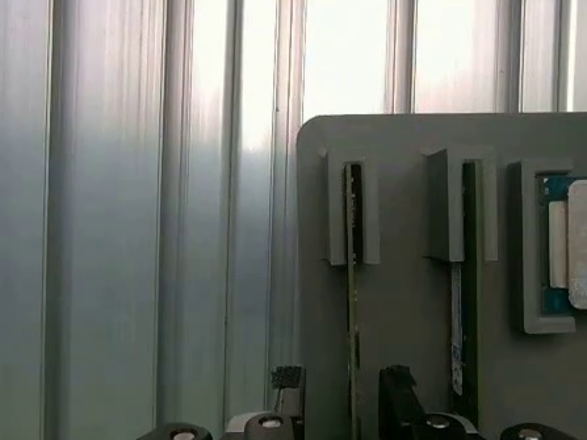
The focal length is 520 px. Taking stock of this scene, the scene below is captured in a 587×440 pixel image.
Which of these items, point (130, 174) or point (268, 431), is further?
point (130, 174)

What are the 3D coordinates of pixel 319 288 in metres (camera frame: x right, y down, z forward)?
(0.009, 0.023, 0.176)

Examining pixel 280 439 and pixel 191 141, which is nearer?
pixel 280 439

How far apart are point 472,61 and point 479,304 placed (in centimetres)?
8.9

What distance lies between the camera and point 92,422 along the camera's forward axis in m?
0.182

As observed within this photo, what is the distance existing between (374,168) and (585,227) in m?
0.072

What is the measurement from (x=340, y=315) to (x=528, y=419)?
7.5 centimetres

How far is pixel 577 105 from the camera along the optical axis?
183 mm

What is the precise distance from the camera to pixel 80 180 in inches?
7.20

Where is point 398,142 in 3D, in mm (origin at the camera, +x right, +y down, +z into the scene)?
(36, -27, 176)

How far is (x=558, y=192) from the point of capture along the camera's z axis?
0.537ft

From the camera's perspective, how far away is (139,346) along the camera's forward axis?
18.3cm

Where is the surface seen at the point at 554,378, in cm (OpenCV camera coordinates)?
(9.1, 5.5, 17.5)

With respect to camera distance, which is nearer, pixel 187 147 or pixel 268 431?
pixel 268 431

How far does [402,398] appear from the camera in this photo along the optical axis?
0.124m

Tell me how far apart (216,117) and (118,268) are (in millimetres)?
63

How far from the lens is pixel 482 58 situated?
0.602 feet

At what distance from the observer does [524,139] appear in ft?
0.577

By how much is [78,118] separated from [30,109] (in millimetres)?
17

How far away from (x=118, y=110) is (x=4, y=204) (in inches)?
2.02

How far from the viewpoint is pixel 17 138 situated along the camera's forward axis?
18.3 centimetres
